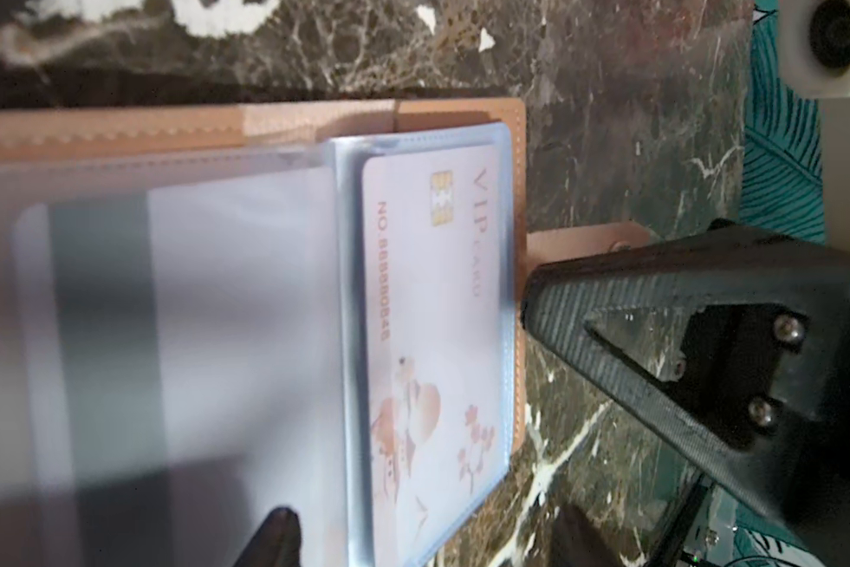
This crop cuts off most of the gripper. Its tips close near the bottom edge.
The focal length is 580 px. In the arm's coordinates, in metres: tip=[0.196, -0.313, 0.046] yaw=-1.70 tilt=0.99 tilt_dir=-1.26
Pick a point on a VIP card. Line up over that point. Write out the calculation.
VIP card: pixel (437, 332)
Spot straight below the gripper: (302, 487)
Offset right in the image ≈ 0.041 m
Offset up in the image ≈ 0.017 m
Image right, in the arm's axes = (cos(yaw), sin(yaw)) = (cos(-1.70), sin(-1.70)) = (-0.129, -0.992)
Image up, in the arm's axes = (-sin(yaw), cos(yaw)) = (0.992, -0.129)
Move = offset right × image right + offset up × image up = 0.041 × (-0.129, -0.992) + 0.017 × (0.992, -0.129) = (0.012, -0.043) m
Target = tip + move = (0.196, -0.313) + (0.012, -0.043) = (0.208, -0.356) m
Distance to move = √(0.012² + (-0.043)²) = 0.045 m
Lined up before moving (within 0.02 m)? 0.045 ≥ 0.02, so no
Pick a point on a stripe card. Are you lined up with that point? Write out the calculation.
Stripe card: pixel (108, 332)
Spot straight below the gripper: (302, 487)
Offset right in the image ≈ -0.034 m
Offset up in the image ≈ 0.036 m
Image right, in the arm's axes = (cos(yaw), sin(yaw)) = (cos(-1.70), sin(-1.70)) = (-0.129, -0.992)
Image up, in the arm's axes = (-sin(yaw), cos(yaw)) = (0.992, -0.129)
Move = offset right × image right + offset up × image up = -0.034 × (-0.129, -0.992) + 0.036 × (0.992, -0.129) = (0.040, 0.029) m
Target = tip + move = (0.196, -0.313) + (0.040, 0.029) = (0.236, -0.284) m
Distance to move = √(0.040² + 0.029²) = 0.049 m
Lined up (within 0.02 m)? 0.049 ≥ 0.02, so no
